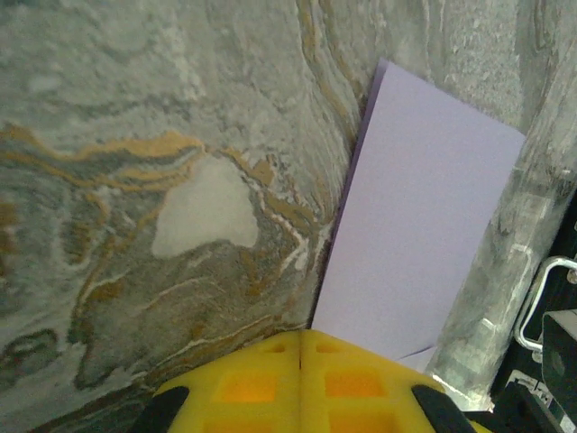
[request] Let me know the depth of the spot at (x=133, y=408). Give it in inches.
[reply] approx. 2.5 inches
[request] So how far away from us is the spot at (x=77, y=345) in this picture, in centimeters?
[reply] approx. 5.3 centimeters
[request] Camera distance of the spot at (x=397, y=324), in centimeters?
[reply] approx. 13.9 centimeters
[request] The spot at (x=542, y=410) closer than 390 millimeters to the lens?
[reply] yes
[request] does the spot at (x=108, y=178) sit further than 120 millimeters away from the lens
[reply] no
